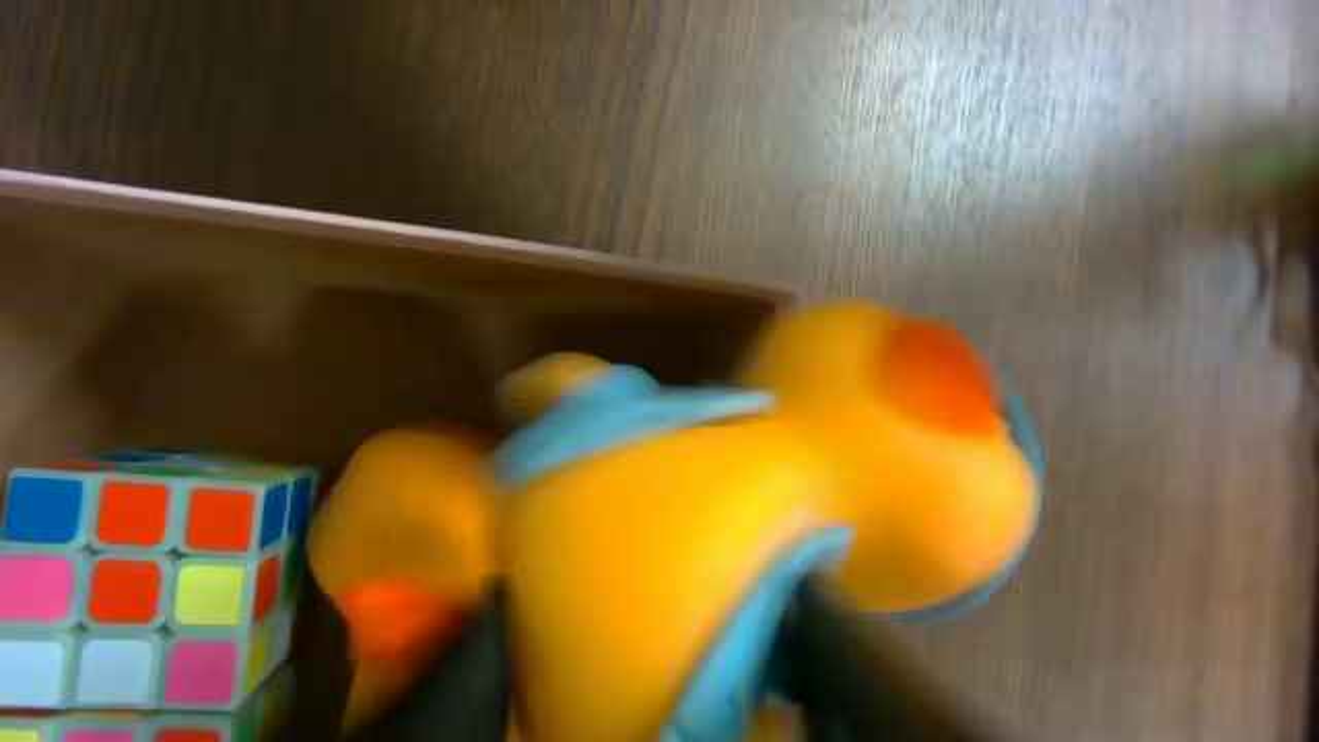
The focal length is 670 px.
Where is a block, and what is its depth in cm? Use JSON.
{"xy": [44, 578], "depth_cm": 15.9}
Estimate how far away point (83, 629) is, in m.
0.16
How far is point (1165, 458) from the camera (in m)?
0.28
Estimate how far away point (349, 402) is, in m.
0.22
